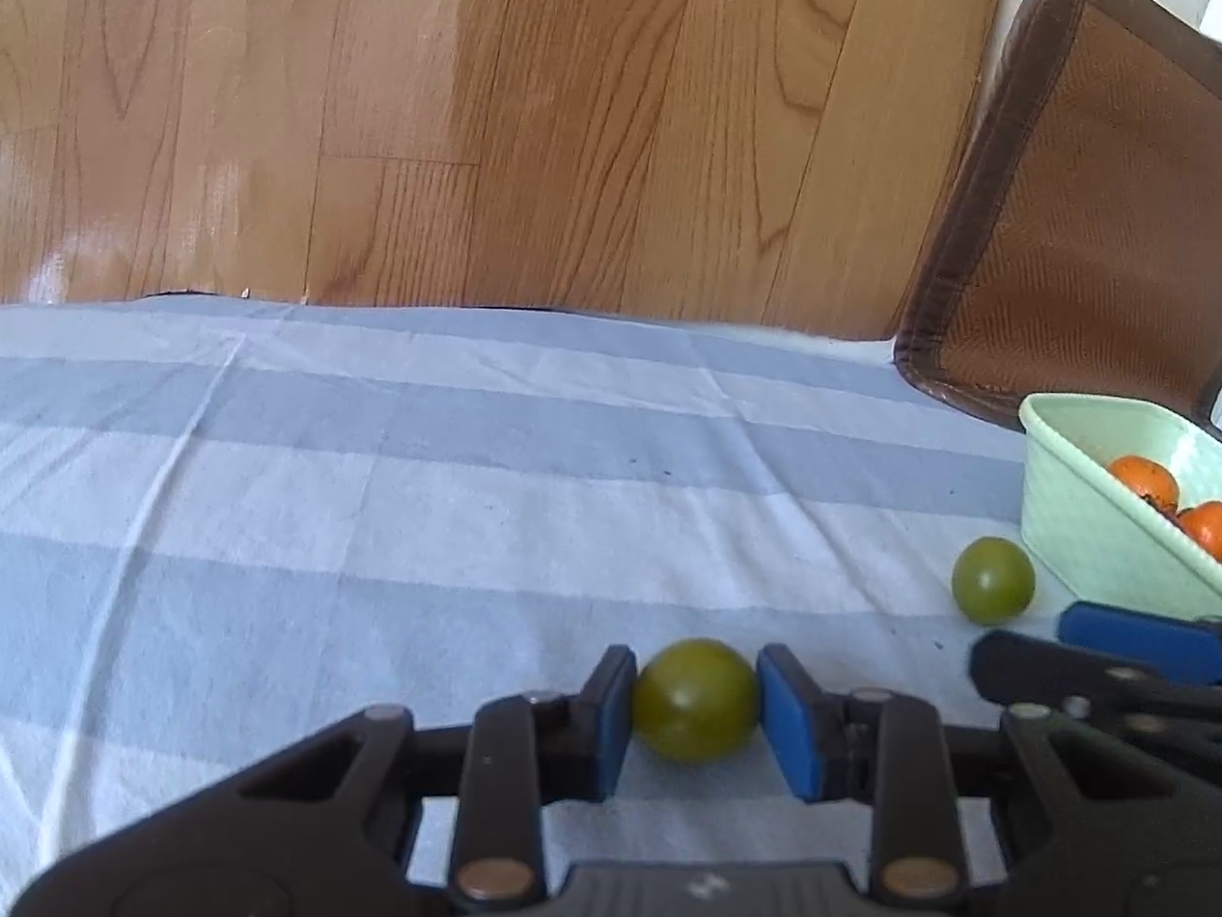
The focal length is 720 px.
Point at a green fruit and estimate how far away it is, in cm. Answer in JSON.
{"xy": [697, 697], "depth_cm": 13.7}
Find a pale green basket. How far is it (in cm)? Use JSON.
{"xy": [1099, 540], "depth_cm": 23.4}
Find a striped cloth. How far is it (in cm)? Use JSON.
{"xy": [204, 526], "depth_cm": 16.9}
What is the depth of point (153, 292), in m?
0.29
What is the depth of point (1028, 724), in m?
0.09
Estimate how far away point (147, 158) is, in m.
0.27
